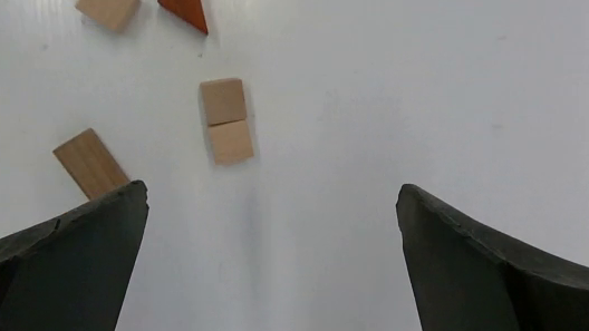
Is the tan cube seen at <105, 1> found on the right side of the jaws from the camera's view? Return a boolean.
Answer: false
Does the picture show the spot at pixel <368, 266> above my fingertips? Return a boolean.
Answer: False.
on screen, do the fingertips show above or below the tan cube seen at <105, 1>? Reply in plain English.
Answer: In the picture, the fingertips are below the tan cube seen at <105, 1>.
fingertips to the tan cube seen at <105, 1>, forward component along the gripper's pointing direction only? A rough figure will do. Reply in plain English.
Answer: In the pointing direction, the distance still to close between the jaws and the tan cube seen at <105, 1> is 7 inches.
